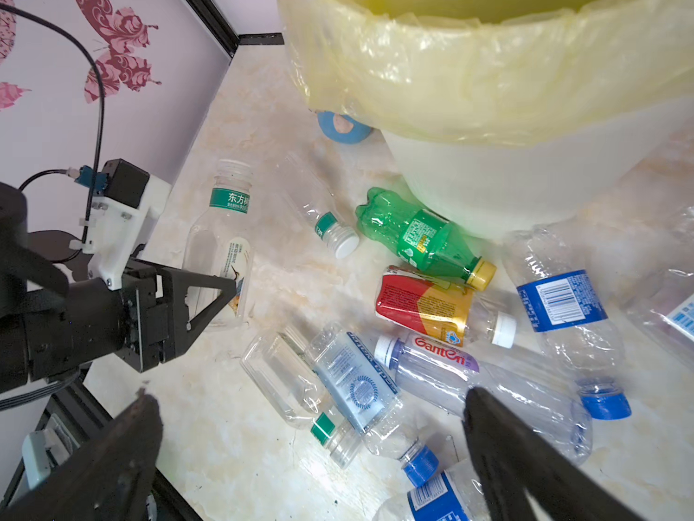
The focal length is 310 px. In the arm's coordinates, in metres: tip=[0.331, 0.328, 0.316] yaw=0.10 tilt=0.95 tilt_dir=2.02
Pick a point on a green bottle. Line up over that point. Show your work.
Green bottle: pixel (424, 239)
Going straight down, the gripper lands at: (418, 381)
Gap right in the image ≈ 0.025 m
Gap up in the image ≈ 0.130 m
Image right, in the arm's axes = (cos(yaw), sin(yaw)) = (cos(0.10), sin(0.10)) = (0.995, 0.100)
Image up, in the arm's axes = (-sin(yaw), cos(yaw)) = (-0.100, 0.995)
Move = gap right · image right + gap up · image up = 0.025 · (0.995, 0.100) + 0.130 · (-0.100, 0.995) = (0.012, 0.132) m
New position = tip + move = (0.331, 0.328) + (0.012, 0.132) = (0.343, 0.460) m
Length of the move = √(0.012² + 0.132²) = 0.133 m
Lined up before moving (within 0.02 m)? 0.133 ≥ 0.02, so no
